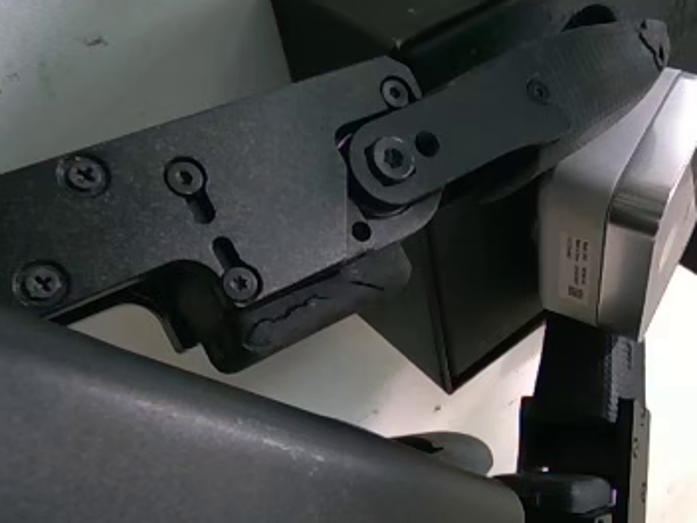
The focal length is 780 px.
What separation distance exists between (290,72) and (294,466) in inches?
4.04

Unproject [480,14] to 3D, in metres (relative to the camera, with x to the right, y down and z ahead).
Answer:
(0.022, -0.040, 0.127)

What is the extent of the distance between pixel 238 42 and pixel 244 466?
0.323 ft

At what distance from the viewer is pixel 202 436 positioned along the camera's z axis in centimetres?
6.8

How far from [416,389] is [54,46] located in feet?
0.506

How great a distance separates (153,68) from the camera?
0.464 ft

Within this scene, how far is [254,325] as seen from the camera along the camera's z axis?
9.3 cm

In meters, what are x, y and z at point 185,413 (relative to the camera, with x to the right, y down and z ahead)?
(-0.014, 0.013, 0.067)

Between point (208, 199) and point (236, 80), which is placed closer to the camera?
point (208, 199)

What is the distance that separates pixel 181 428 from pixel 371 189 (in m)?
0.039

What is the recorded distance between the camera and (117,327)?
14.9cm

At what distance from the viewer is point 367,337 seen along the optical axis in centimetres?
21.6

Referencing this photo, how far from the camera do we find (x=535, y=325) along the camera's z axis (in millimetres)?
169

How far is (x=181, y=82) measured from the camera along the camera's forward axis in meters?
0.146

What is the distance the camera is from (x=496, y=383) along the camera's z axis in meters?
0.280

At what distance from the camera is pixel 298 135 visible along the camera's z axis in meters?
0.094

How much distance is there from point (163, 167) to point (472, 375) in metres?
0.106

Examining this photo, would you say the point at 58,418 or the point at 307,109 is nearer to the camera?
the point at 58,418

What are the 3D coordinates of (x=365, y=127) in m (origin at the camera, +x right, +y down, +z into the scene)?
(0.002, -0.016, 0.096)

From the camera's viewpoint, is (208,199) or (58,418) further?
(208,199)

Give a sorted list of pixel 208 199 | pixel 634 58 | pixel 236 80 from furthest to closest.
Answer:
pixel 236 80 > pixel 634 58 > pixel 208 199

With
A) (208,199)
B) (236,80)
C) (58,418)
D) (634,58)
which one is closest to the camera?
(58,418)

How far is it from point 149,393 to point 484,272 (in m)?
0.107
